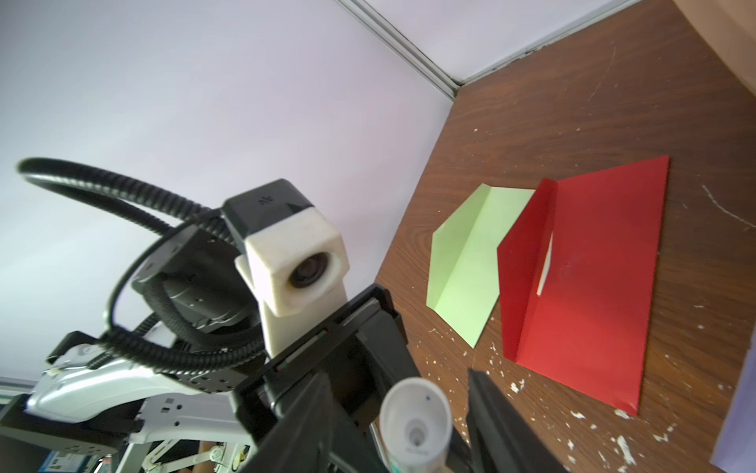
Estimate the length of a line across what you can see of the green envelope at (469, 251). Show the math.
Physical span ≈ 24.3 cm
Endpoints: (446, 321), (492, 187)
Span in the image = √((492 - 446)² + (321 - 187)²) = 142 px
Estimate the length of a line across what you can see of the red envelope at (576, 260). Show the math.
Physical span ≈ 23.6 cm
Endpoints: (561, 382), (587, 174)
Span in the image = √((587 - 561)² + (382 - 174)²) = 210 px
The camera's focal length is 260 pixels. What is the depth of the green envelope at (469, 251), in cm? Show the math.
Depth = focal length × physical span / span in the image = 260 × 24.3 / 142 = 44.5 cm
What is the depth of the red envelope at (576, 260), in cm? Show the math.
Depth = focal length × physical span / span in the image = 260 × 23.6 / 210 = 29.2 cm
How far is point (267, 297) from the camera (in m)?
0.101
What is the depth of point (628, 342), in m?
0.240
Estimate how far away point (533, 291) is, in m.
0.340
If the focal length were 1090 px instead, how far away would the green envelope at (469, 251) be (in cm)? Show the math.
Depth = focal length × physical span / span in the image = 1090 × 24.3 / 142 = 186.5 cm
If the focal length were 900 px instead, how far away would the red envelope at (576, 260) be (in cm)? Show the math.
Depth = focal length × physical span / span in the image = 900 × 23.6 / 210 = 101.1 cm
